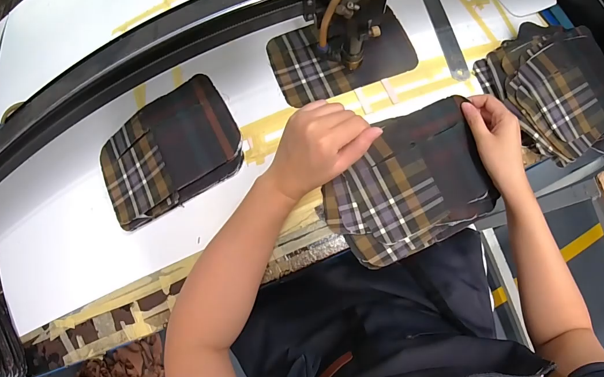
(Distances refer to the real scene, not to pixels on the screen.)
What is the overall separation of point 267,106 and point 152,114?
16.0 centimetres

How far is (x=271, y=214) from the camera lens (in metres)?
0.386

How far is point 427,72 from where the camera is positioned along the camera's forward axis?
0.462 m

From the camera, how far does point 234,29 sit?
1.116ft

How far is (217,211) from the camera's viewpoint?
440mm

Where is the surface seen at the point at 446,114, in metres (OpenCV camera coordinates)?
(0.187, -0.100, 0.431)

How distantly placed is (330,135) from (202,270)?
19.7cm

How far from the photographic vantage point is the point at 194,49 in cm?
34.2

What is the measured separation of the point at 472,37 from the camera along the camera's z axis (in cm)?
47.0

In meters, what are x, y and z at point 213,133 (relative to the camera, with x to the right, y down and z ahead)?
(-0.115, -0.070, 0.445)

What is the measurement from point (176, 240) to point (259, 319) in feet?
0.906

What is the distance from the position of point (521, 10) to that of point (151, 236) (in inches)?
26.71

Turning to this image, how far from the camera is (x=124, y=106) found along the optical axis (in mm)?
468

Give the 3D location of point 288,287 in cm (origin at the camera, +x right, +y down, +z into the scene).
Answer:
(-3.1, 19.4, 68.5)

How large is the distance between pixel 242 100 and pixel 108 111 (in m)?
0.210

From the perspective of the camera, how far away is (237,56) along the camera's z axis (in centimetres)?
48.6

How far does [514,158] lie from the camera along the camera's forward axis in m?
0.365
